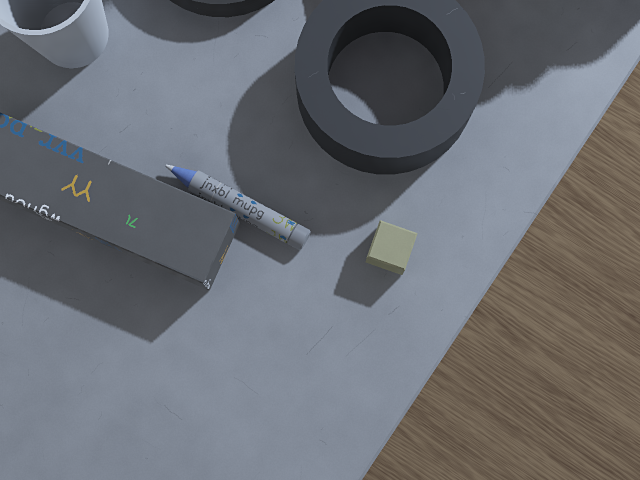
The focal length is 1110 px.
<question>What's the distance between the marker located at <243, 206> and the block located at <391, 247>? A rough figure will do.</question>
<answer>~10 cm</answer>
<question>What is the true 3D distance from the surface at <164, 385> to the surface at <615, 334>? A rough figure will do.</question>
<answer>~100 cm</answer>
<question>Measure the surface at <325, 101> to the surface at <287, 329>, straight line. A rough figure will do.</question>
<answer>~14 cm</answer>
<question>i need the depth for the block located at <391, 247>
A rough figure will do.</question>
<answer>~68 cm</answer>
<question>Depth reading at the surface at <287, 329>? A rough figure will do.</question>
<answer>~70 cm</answer>
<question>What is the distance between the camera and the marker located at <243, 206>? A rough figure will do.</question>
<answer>~69 cm</answer>
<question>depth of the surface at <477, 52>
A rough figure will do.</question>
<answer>~67 cm</answer>
